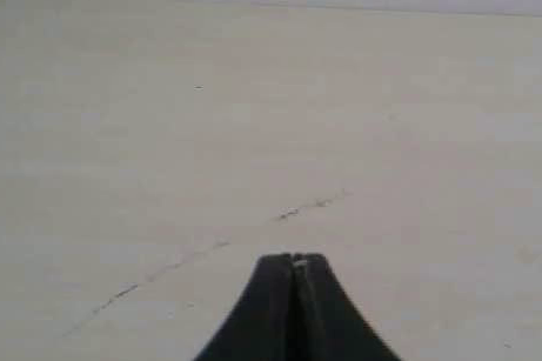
Query: Robot, is the faint dark scratch at (312, 206) under 50 cm from your finger tips?
Result: yes
